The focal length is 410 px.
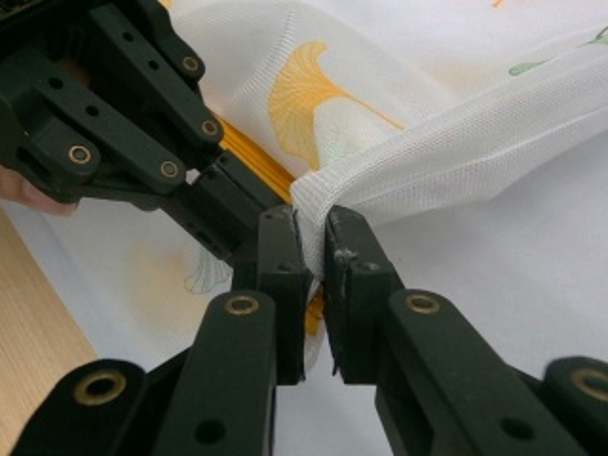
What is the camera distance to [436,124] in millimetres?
119

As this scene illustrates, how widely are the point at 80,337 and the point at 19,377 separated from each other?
0.034m

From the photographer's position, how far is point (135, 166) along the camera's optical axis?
0.100 m

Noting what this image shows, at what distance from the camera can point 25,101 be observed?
86mm

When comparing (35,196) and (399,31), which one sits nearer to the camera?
(35,196)

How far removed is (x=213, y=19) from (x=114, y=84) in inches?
2.88

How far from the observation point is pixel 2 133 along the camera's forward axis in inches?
3.49

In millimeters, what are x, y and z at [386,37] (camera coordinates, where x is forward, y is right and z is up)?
(216, 43, 99)

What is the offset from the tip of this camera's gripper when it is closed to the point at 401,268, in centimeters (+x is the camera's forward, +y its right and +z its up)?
(5.6, 3.6, -1.0)

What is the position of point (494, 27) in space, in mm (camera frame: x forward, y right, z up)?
(209, 95, 100)

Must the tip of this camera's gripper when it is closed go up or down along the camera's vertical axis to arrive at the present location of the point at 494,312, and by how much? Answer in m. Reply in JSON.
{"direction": "down", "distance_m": 0.025}

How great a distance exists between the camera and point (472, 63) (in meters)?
0.201

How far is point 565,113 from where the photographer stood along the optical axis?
0.150 m

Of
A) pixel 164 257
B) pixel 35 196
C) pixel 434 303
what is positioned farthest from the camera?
pixel 164 257

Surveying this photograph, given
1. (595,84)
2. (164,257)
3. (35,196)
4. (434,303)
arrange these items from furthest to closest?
(164,257) > (595,84) > (35,196) > (434,303)

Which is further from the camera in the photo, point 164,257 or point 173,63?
point 164,257

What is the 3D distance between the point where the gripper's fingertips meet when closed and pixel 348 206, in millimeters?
15

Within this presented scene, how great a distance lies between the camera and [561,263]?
0.161 meters

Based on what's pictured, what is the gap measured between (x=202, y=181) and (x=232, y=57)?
93 mm

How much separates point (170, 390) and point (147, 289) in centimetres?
13.0

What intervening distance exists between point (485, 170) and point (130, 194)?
4.46 inches

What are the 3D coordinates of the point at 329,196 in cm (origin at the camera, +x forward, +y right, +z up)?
(10.6, 0.6, 0.8)

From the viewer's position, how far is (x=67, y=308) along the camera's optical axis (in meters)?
0.186

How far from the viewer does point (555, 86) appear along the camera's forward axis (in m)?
0.139

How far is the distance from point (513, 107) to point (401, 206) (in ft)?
0.151

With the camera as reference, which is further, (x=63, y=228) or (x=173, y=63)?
(x=63, y=228)

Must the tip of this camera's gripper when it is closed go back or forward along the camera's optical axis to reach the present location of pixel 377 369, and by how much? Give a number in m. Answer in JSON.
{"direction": "back", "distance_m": 0.033}
